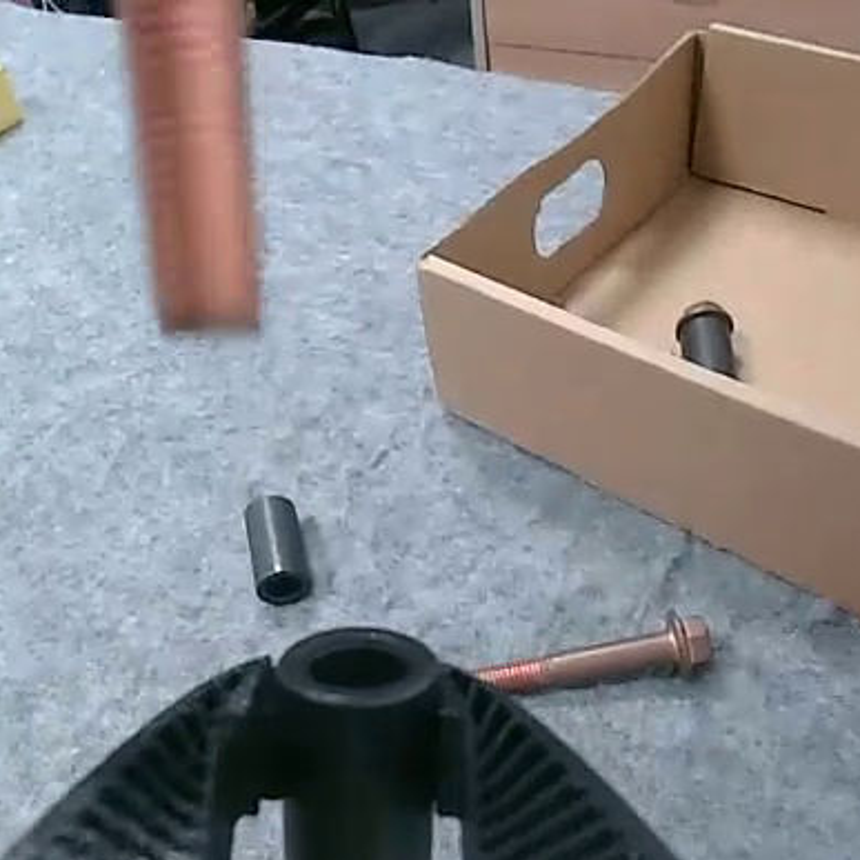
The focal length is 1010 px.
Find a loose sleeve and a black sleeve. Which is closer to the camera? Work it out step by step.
Loose sleeve: at (278, 547), depth ≈ 31.2 cm
Black sleeve: at (361, 798), depth ≈ 12.1 cm
Depths: 12.1 < 31.2
Answer: black sleeve
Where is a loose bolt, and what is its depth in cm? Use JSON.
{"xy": [594, 656], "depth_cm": 28.2}
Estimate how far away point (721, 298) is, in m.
0.369
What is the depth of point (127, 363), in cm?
39.8
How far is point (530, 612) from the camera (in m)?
0.300
